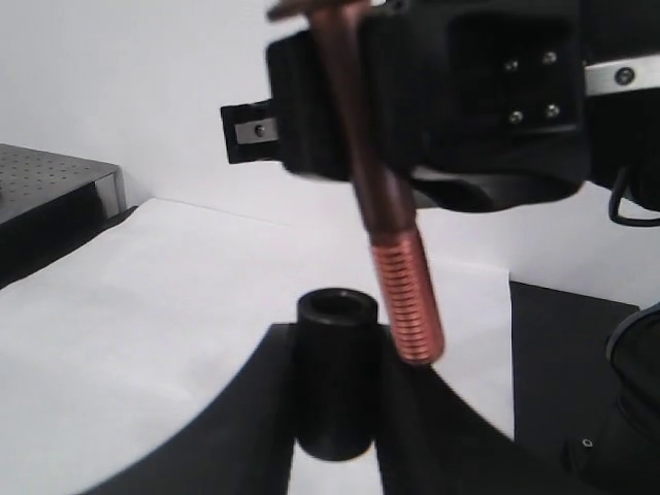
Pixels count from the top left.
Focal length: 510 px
(1) The black sleeve located at (335, 361) — depth, in centimeters?
Solution: 10.1
(2) How far is the point at (339, 102) from me, looking through this camera, in centimeters?
Solution: 8.3
(3) Quick sanity check: the point at (301, 163) more than 6.6 centimeters out from the camera?
Solution: Yep
(4) Compute the depth of the point at (328, 51) in camera coordinates. (in centimeters)
Solution: 8.0
(5) Checking: how far is the point at (74, 129) from my camera right now, in centimeters?
Solution: 78.7
(6) What's the depth of the point at (395, 275) in this frame, in centimeters?
Solution: 8.9
(7) What's the z-distance of the point at (430, 377) from the camera, in centimeters?
Solution: 9.0
